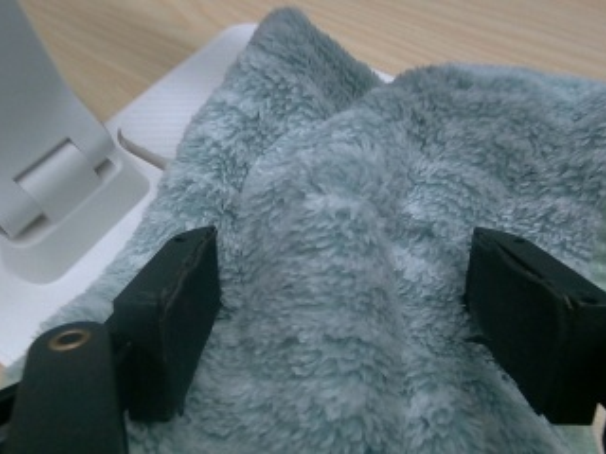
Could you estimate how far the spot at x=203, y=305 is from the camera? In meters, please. 0.090
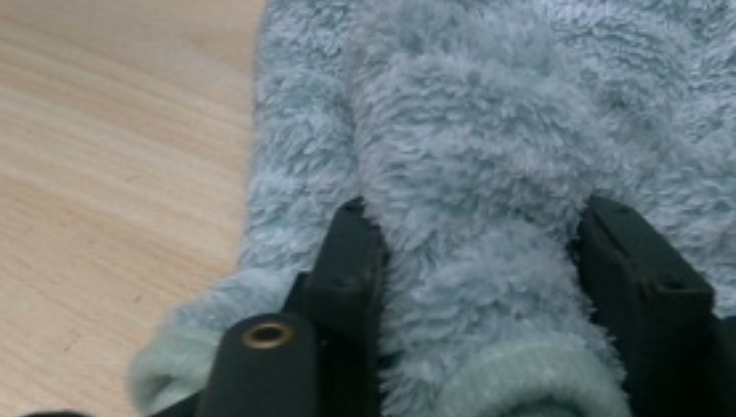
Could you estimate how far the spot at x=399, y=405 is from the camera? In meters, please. 0.072
